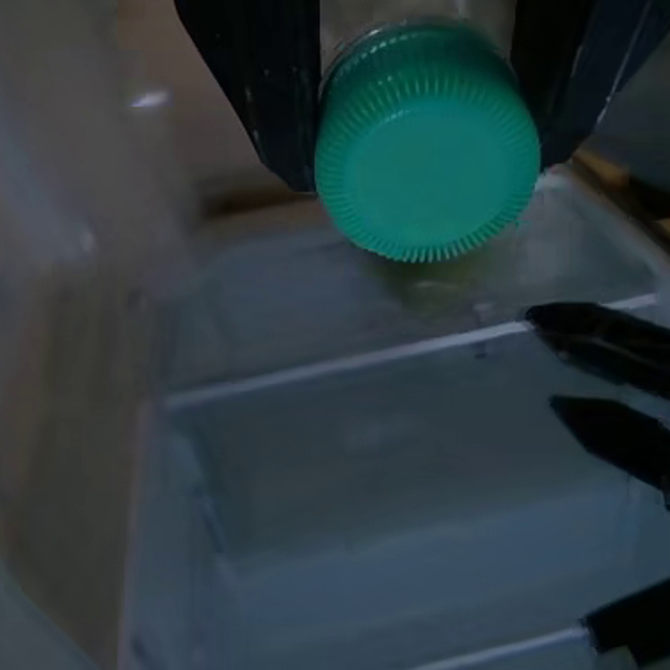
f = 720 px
> 7 cm of clearance, enough for the green ribbed cap? (yes/no)
yes
